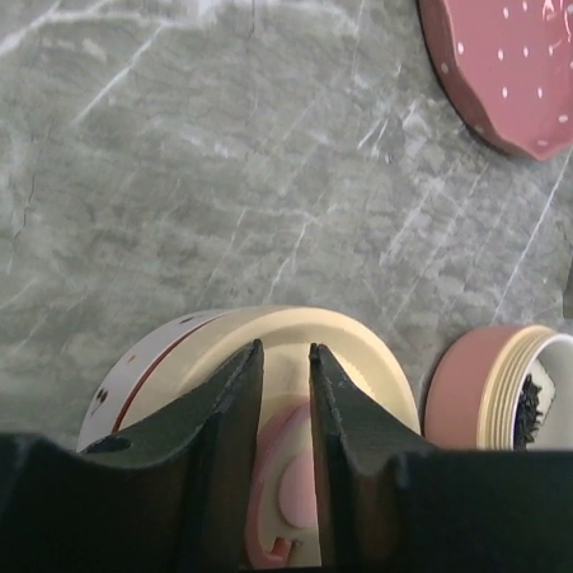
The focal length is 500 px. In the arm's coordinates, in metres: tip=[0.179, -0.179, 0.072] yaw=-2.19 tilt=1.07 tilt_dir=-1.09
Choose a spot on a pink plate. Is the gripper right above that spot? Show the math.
Pink plate: pixel (511, 48)
Spot straight below the gripper: (267, 351)
Offset right in the image ≈ 0.234 m
Offset up in the image ≈ 0.192 m
Image right, in the arm's axes = (cos(yaw), sin(yaw)) = (cos(-2.19), sin(-2.19)) = (-0.580, -0.814)
Image up, in the arm's axes = (-sin(yaw), cos(yaw)) = (0.814, -0.580)
Move = offset right * image right + offset up * image up = 0.234 * (-0.580, -0.814) + 0.192 * (0.814, -0.580) = (0.021, -0.302) m
Goal = tip + move = (0.179, -0.179) + (0.021, -0.302) = (0.200, -0.481) m
Distance to move = sqrt(0.021^2 + (-0.302)^2) = 0.303 m
Lined up (within 0.02 m)? 0.303 >= 0.02, so no
